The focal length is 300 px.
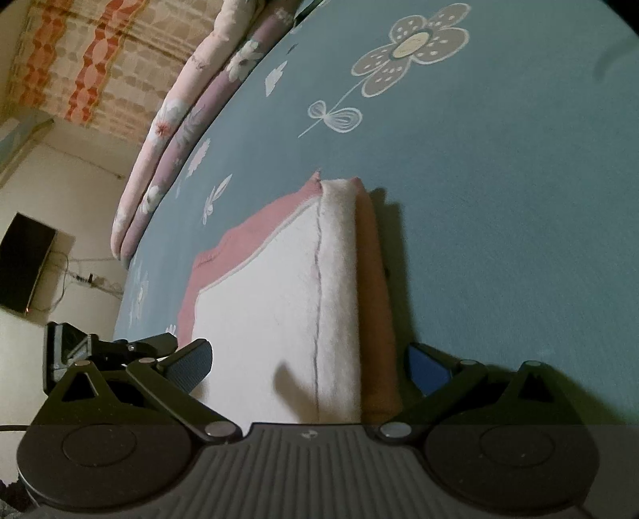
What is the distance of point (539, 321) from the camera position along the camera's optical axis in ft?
0.322

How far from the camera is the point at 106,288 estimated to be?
1.865 meters

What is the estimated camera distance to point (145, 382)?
0.073m

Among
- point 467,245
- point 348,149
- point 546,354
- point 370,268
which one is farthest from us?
point 348,149

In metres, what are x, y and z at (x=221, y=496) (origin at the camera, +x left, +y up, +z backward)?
(0.014, -0.036, -0.036)

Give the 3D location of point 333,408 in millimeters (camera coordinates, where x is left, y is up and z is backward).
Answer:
(-10, -57, -119)

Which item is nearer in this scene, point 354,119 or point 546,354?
point 546,354

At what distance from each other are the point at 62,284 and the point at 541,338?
8.027 feet

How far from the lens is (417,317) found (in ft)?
0.487

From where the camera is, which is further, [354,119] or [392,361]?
[354,119]

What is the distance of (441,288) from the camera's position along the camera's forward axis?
143 mm

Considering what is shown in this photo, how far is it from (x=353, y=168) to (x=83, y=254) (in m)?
2.409

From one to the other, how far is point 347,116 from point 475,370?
0.262 metres

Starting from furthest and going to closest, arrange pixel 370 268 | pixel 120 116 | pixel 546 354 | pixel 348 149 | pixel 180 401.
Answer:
1. pixel 120 116
2. pixel 348 149
3. pixel 370 268
4. pixel 546 354
5. pixel 180 401

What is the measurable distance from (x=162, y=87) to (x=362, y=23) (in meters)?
2.387

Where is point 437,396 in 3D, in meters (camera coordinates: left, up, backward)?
(-0.033, -0.032, -0.069)

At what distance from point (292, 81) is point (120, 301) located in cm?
210.2

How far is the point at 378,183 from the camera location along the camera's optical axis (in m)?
0.202

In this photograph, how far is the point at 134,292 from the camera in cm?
100.3

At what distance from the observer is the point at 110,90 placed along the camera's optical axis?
5.818ft

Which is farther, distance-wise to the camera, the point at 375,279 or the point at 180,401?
the point at 375,279

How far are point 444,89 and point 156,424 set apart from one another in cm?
25.2

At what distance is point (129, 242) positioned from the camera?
55.94 inches
